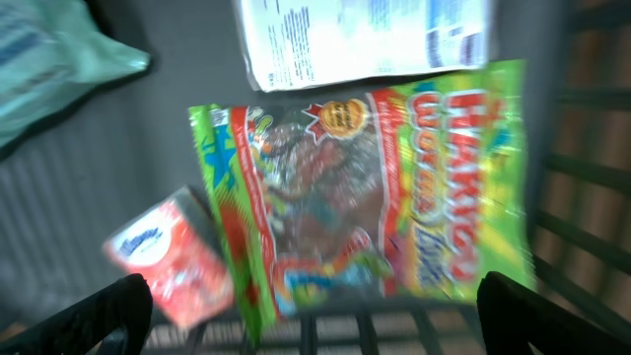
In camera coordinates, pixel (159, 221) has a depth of 0.188 m.
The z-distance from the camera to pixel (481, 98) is 0.169 m.
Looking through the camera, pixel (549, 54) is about 0.165 m away.
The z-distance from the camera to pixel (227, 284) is 0.195 m.
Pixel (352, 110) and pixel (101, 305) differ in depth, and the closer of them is pixel (101, 305).
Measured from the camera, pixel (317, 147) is 0.166 m away.
